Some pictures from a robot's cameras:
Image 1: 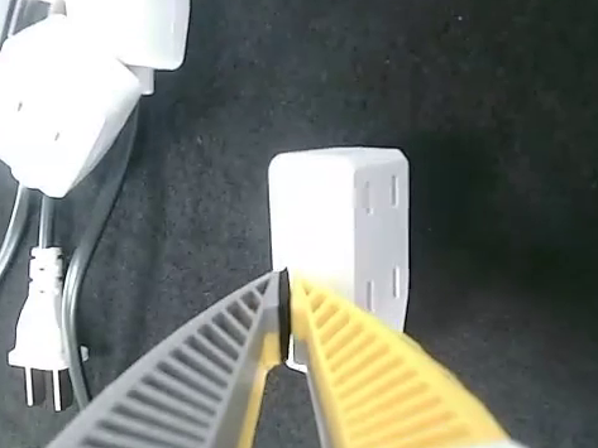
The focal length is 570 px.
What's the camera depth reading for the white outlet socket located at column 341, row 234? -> 12.1 cm
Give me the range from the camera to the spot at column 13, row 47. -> 16.3 cm
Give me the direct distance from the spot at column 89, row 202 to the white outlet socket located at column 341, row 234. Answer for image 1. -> 10.4 cm
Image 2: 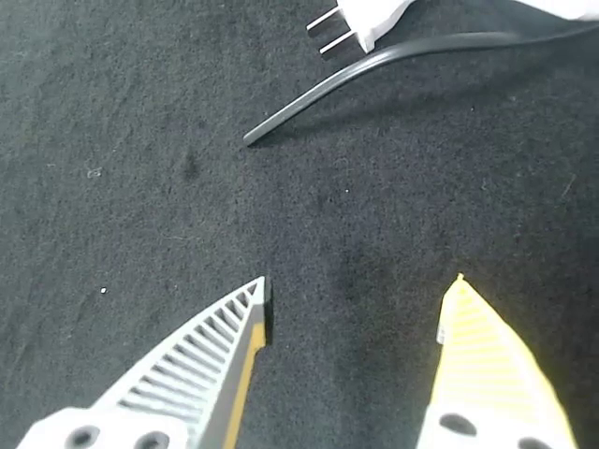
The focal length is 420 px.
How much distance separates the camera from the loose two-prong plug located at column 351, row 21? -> 15.5 cm
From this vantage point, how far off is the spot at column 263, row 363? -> 15.1 cm
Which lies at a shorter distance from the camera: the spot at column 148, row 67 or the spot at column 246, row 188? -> the spot at column 246, row 188
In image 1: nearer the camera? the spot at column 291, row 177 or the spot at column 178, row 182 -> the spot at column 291, row 177
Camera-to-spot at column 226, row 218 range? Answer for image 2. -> 16.7 cm
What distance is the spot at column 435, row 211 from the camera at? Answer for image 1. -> 14.0 cm
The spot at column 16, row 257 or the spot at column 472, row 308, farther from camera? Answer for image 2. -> the spot at column 16, row 257
